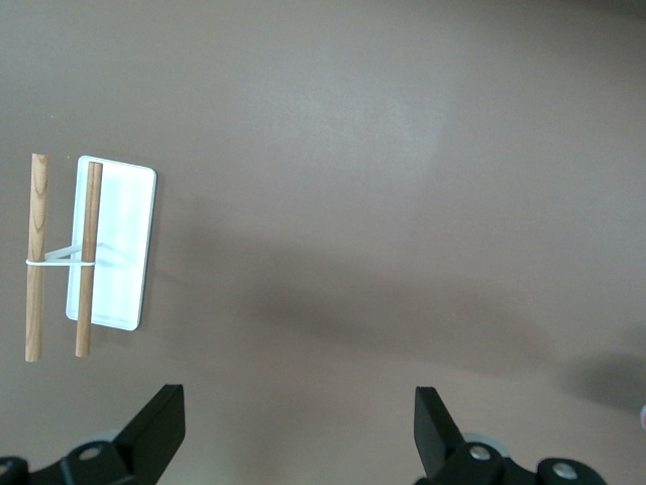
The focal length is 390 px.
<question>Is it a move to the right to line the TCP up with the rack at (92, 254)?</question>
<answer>no</answer>
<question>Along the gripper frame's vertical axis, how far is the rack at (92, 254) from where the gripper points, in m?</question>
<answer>Shift 0.029 metres up.</answer>
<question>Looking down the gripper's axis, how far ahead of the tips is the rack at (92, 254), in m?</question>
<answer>0.285 metres more.</answer>
